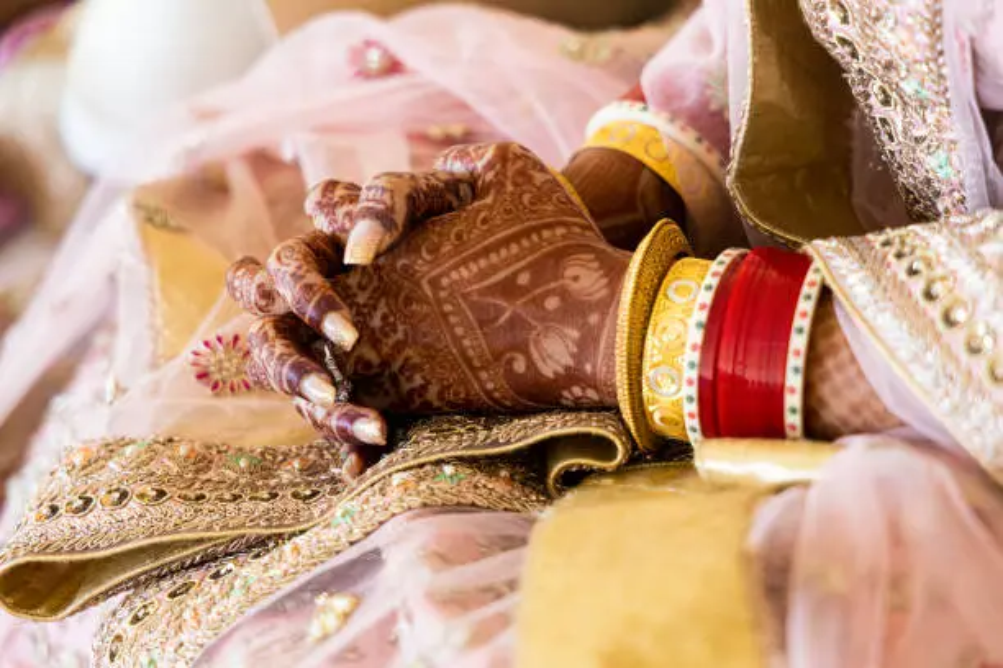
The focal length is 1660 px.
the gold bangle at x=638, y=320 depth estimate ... 54.0 cm.
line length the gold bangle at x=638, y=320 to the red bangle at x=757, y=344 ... 4.3 cm.
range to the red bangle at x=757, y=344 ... 51.6 cm.
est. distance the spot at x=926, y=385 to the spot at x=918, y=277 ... 3.3 cm.
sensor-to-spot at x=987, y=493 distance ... 47.5 cm.
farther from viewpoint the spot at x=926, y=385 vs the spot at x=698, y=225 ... The spot at x=698, y=225.
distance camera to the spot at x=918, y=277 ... 49.5 cm.
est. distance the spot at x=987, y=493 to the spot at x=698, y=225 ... 22.5 cm.
